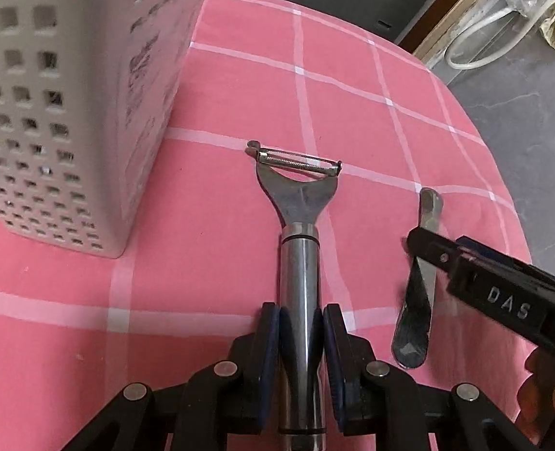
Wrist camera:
[INFO] point (526,344) camera depth (centimeters): 18.6
[INFO] point (443,136) z distance from camera (centimeters): 28.6
[INFO] which nearer point (509,300) or point (466,370): point (509,300)
[INFO] point (221,270) camera distance (centimeters): 13.0
[INFO] point (497,126) distance from lens (centimeters): 62.2
[INFO] point (489,112) observed depth (centimeters): 64.1
[INFO] est. distance point (221,270) to point (443,136) (centimeters): 28.8
